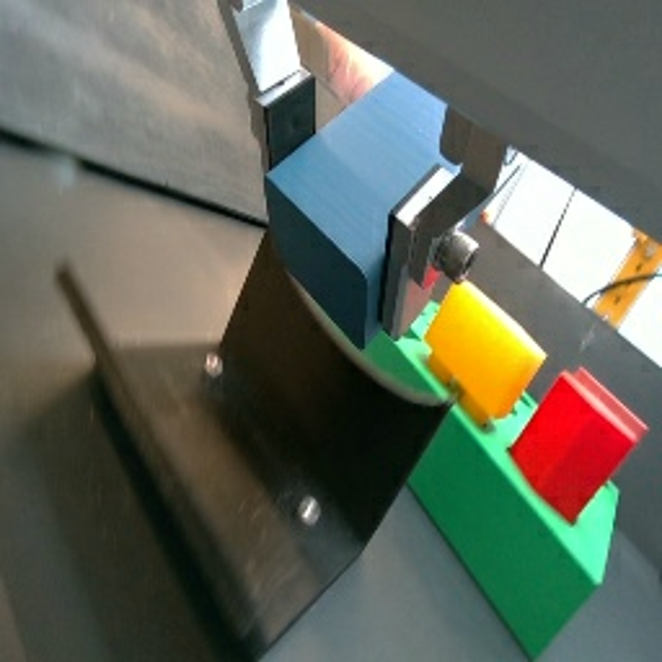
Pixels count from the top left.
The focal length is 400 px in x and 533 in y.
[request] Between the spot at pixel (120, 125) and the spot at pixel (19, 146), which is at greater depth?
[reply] The spot at pixel (120, 125).
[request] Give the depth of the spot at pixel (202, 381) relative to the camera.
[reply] Approx. 204 mm.
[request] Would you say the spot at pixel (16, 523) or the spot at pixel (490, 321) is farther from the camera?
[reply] The spot at pixel (490, 321).
